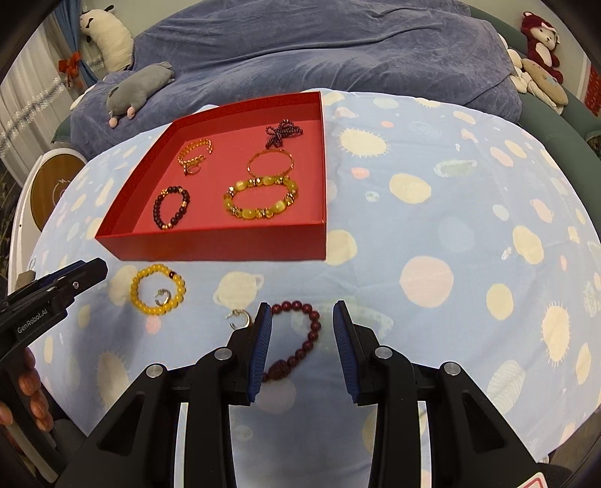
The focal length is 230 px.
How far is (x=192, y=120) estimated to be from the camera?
302 millimetres

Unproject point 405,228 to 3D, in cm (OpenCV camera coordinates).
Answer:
(9.3, -2.2, 19.5)

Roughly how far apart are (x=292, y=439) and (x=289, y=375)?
0.160ft

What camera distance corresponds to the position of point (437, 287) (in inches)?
6.42

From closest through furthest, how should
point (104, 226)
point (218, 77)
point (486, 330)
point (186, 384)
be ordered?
1. point (186, 384)
2. point (486, 330)
3. point (104, 226)
4. point (218, 77)

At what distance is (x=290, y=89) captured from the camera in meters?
0.679

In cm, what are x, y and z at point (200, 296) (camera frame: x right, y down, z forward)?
(-8.7, 3.8, 18.5)

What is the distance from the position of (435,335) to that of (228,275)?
173mm

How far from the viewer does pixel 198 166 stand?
286 millimetres

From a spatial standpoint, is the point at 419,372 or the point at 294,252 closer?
the point at 419,372

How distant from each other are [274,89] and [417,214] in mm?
756

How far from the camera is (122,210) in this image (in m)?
0.217

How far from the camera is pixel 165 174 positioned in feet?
0.956

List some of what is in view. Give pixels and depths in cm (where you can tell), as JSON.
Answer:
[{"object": "silver earring", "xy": [240, 319], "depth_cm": 17.2}, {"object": "red box", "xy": [225, 247], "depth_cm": 17.7}, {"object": "yellow bead bracelet", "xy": [138, 300]}, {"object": "dark red bead bracelet", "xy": [313, 330]}]

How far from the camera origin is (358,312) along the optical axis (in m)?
0.163

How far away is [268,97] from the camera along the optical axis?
0.278 meters

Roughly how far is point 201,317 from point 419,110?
0.442 m

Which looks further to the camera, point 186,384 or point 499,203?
point 499,203
